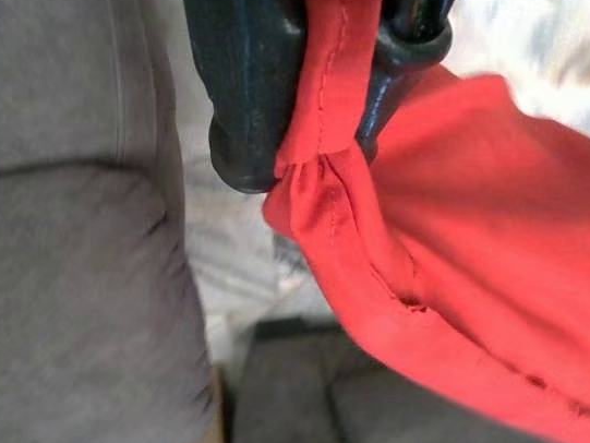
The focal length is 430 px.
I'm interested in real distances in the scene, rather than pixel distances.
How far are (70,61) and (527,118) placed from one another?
296mm

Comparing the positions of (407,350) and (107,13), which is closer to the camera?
(407,350)

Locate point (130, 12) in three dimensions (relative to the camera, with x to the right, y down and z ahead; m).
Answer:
(-0.128, -0.162, 0.326)

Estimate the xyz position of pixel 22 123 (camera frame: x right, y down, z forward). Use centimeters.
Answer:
(-20.2, -7.2, 31.1)

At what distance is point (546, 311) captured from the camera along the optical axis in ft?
0.348

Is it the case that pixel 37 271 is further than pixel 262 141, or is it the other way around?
pixel 37 271

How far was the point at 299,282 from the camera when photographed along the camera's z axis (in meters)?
1.068

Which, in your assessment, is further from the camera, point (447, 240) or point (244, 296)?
point (244, 296)

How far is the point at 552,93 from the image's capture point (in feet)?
2.808

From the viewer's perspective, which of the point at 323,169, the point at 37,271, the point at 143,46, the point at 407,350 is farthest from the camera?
the point at 143,46

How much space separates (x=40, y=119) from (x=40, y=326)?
0.151 meters

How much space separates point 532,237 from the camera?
11.4 centimetres

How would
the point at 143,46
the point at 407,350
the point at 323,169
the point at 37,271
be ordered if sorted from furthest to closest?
the point at 143,46
the point at 37,271
the point at 407,350
the point at 323,169

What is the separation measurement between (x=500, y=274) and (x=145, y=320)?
10.49 inches

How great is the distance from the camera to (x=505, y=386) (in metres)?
0.108

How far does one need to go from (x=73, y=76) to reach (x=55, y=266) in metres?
0.137

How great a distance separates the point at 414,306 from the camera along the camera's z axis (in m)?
0.095

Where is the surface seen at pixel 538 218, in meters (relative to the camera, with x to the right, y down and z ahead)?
(0.066, -0.001, 0.118)

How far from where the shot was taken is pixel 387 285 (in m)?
0.086

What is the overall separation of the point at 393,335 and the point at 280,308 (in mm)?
1046

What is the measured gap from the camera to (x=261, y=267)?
1.021m

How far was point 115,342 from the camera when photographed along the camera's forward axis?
30.6 centimetres

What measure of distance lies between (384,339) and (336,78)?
0.186 feet
